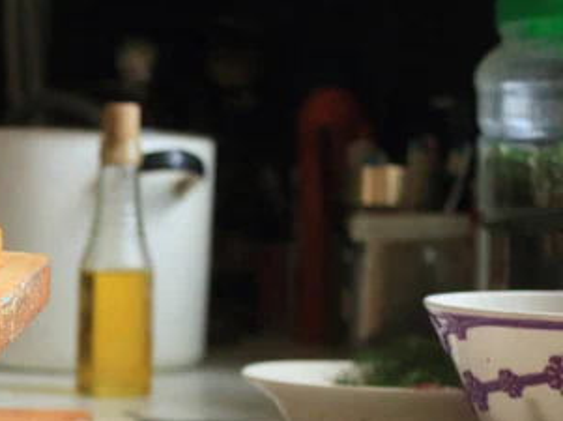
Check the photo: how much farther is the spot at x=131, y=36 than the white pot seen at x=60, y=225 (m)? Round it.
0.4m
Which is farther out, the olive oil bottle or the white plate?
the olive oil bottle
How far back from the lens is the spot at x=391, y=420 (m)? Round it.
1.3m
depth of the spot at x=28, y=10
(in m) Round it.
2.1m
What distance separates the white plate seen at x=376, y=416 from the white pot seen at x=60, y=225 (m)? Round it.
0.5m
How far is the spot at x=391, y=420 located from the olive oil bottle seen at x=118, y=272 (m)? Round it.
0.4m
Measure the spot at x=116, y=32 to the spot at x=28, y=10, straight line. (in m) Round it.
0.1m
